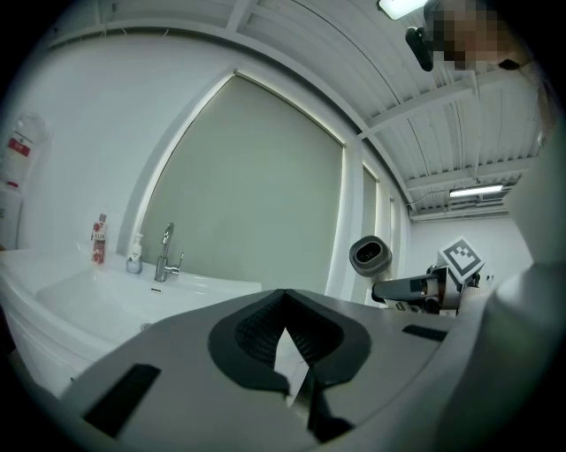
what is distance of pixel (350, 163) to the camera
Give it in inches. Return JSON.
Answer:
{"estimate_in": 54.6}
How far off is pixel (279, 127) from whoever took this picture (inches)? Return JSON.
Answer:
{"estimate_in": 40.2}
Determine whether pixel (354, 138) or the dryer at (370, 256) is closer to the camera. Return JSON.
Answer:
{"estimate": "dryer at (370, 256)"}
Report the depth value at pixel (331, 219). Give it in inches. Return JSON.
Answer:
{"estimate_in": 50.3}
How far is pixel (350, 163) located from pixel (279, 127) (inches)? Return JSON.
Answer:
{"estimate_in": 35.7}
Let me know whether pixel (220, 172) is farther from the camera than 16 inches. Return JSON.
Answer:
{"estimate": true}
